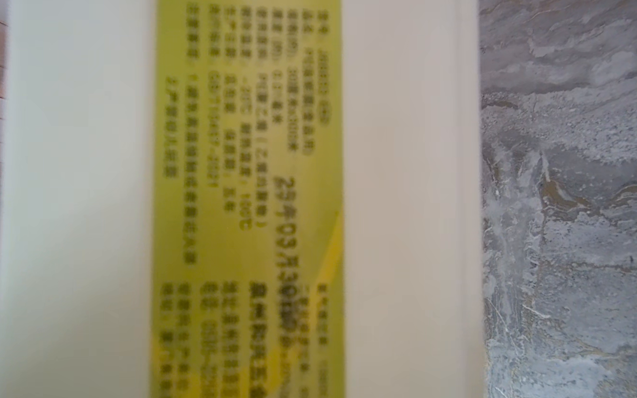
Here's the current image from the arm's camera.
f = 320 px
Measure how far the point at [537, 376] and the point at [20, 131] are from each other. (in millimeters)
324 mm
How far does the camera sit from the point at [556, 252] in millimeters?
254 mm
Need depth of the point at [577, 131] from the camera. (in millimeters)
256 mm
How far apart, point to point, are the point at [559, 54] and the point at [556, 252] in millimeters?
136 mm
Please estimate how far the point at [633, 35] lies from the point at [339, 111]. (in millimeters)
294 mm
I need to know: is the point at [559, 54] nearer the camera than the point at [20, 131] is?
Nope
